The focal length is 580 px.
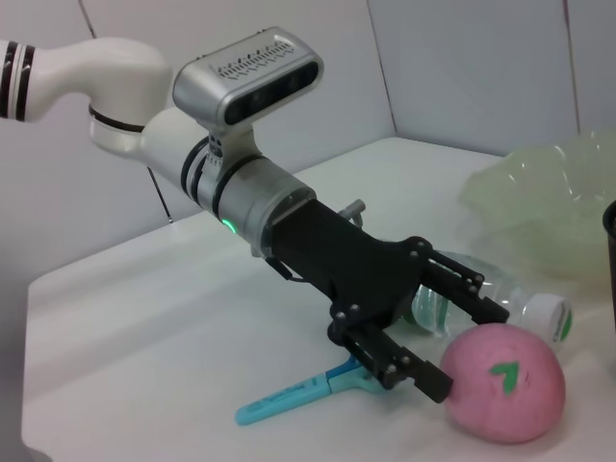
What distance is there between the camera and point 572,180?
22.25 inches

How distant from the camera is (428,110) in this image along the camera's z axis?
86.8 centimetres

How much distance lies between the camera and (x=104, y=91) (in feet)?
1.492

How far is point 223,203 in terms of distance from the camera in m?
0.398

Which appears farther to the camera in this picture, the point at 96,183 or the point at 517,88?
the point at 96,183

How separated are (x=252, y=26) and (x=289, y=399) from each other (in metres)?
0.604

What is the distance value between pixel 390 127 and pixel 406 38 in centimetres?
17.6

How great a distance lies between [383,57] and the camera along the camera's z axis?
92.5 centimetres

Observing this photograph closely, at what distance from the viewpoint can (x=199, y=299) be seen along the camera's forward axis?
0.614 metres

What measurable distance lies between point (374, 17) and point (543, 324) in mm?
661

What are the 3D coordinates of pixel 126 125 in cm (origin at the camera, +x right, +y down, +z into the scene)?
(-14.9, -8.4, 46.4)

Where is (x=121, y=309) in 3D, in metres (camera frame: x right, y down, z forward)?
(-0.212, 0.085, 0.643)

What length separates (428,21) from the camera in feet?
2.545

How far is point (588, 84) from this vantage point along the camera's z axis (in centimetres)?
58.2

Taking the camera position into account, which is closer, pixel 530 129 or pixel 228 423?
pixel 228 423

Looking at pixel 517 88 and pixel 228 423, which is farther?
pixel 517 88

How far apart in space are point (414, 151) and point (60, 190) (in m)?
0.508
